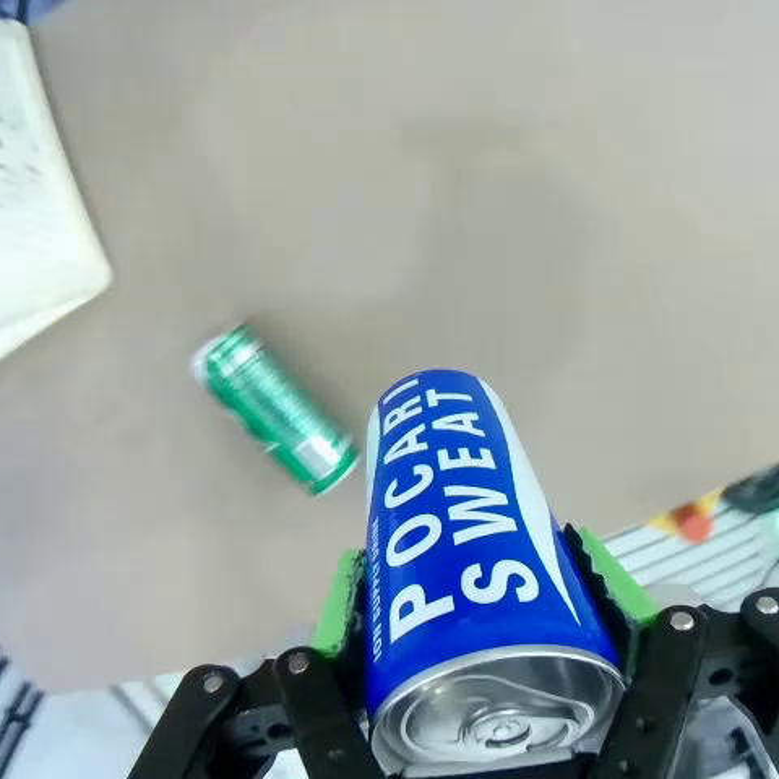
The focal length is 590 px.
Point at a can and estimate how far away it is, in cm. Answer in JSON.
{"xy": [234, 364], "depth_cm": 38.1}
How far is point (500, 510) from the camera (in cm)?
12.2
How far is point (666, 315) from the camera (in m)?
0.44
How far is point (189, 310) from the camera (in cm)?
41.4
